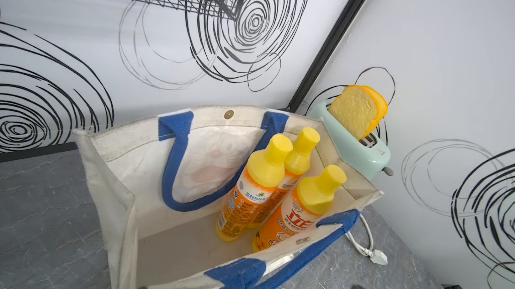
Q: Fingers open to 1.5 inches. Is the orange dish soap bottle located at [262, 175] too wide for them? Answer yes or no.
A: yes
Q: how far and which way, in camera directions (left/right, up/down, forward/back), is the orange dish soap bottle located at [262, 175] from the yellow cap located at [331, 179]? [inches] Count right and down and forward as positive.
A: (-3.3, -0.2, 0.6)
